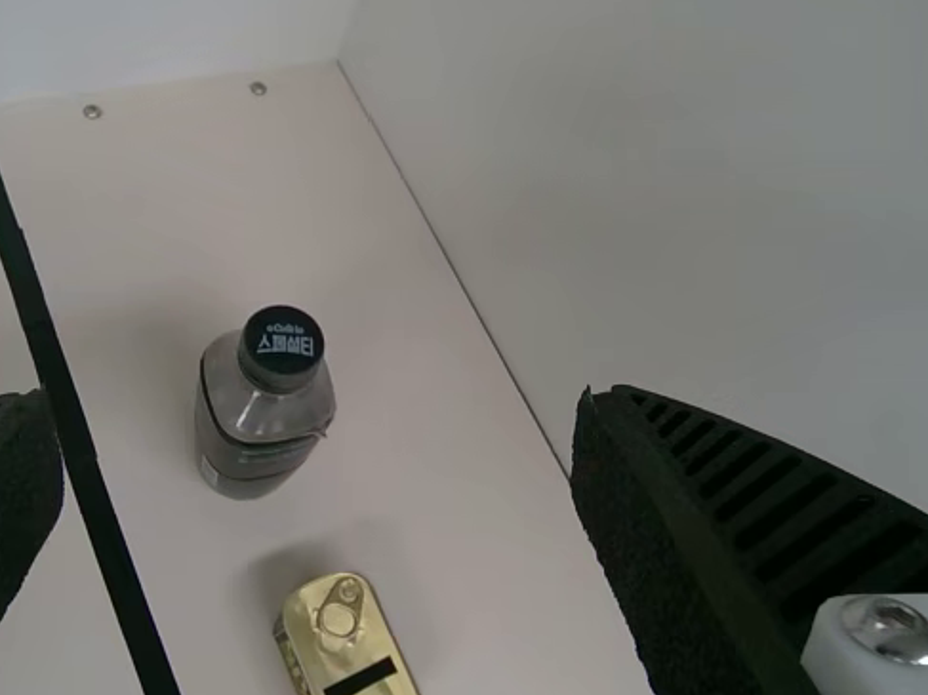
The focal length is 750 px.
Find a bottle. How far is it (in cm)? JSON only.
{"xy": [260, 433], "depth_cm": 37.5}
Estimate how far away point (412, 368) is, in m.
0.559
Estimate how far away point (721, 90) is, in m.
0.376
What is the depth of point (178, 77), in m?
0.619
